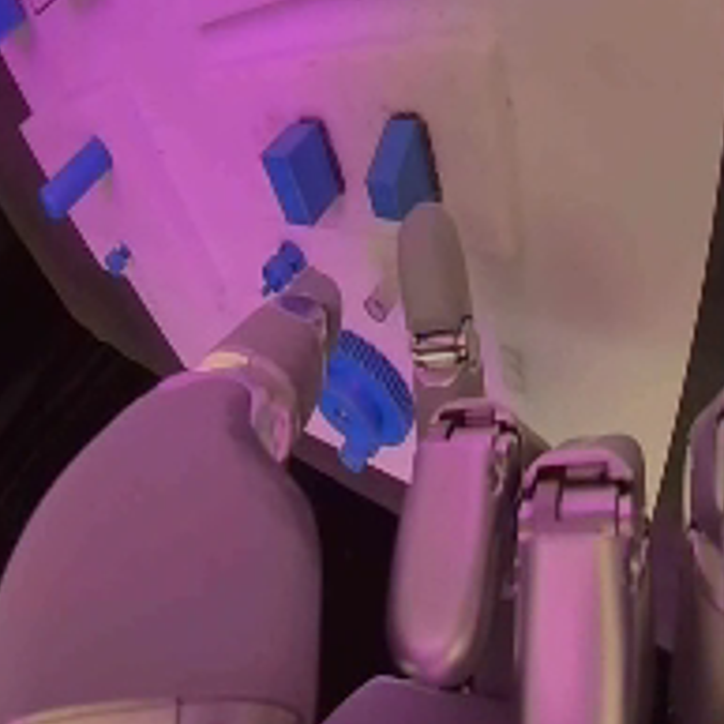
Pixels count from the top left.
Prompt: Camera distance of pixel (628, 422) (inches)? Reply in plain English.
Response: 6.2 in from the camera.

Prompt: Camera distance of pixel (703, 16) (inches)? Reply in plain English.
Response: 3.1 in from the camera.

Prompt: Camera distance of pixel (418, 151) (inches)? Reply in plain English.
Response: 5.0 in from the camera.

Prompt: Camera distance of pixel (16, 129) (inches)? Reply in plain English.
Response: 14.4 in from the camera.

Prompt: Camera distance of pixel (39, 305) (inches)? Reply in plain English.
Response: 46.3 in from the camera.

